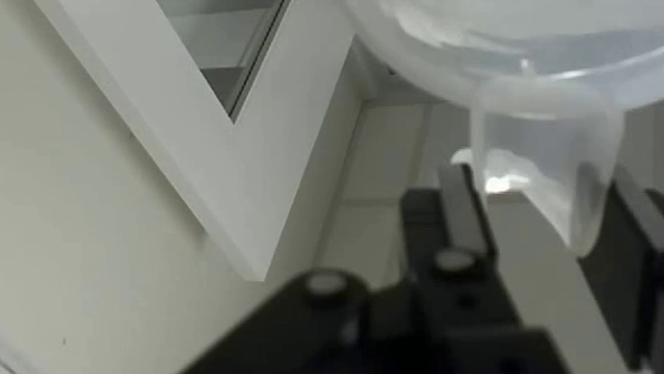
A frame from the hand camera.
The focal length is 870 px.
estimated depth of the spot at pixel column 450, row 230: 14 cm
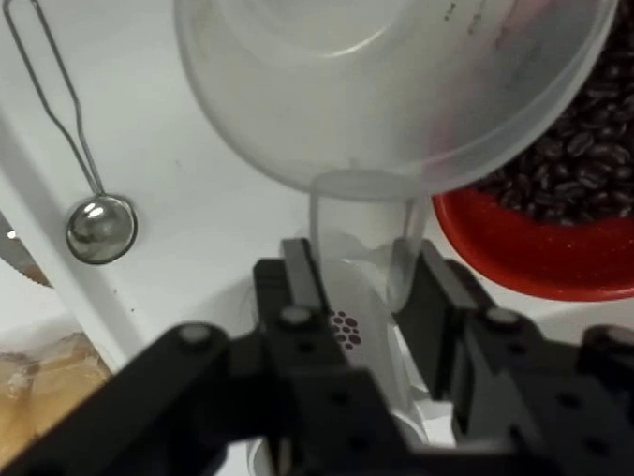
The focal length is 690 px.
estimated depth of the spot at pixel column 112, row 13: 28 cm
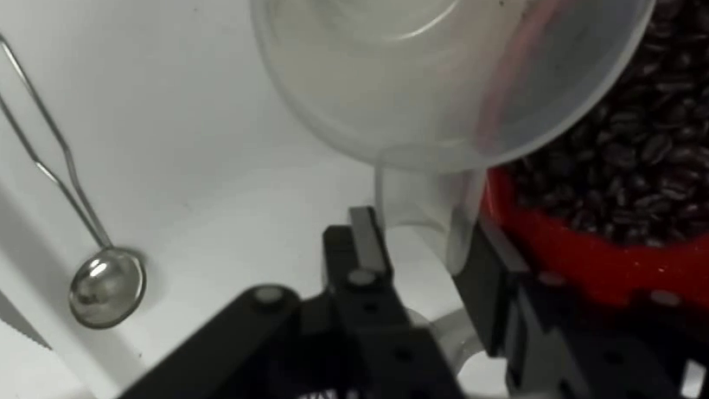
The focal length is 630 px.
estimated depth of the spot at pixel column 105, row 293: 27 cm
